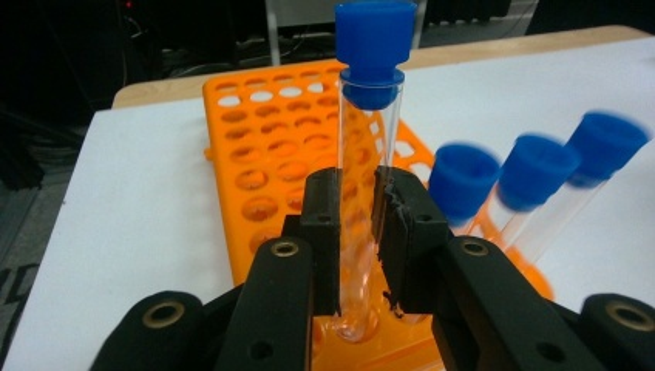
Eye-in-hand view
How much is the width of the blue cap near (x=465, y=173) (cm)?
A grasp on the blue cap near (x=465, y=173) requires a jaw opening of about 1.5 cm.
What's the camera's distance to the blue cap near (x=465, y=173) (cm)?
The distance from the camera to the blue cap near (x=465, y=173) is 8.3 cm.
